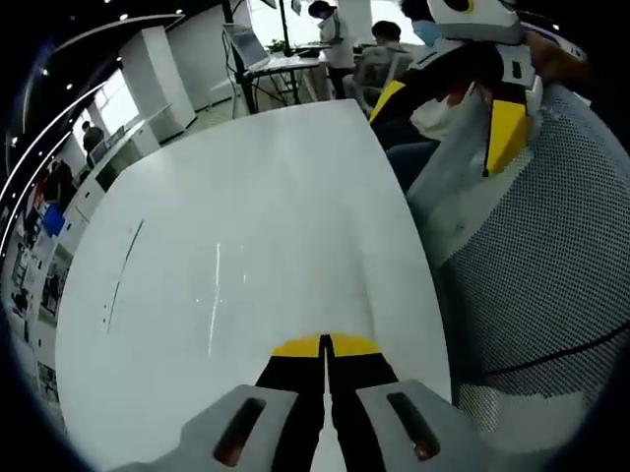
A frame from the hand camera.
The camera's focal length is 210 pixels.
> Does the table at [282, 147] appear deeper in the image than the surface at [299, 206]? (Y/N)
Y.
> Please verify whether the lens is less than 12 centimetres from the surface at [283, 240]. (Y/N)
N.
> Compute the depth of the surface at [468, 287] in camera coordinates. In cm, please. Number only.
19.5
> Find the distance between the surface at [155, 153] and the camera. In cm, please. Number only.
66.7
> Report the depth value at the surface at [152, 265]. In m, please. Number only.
0.298
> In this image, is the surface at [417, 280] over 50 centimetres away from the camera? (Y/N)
N.
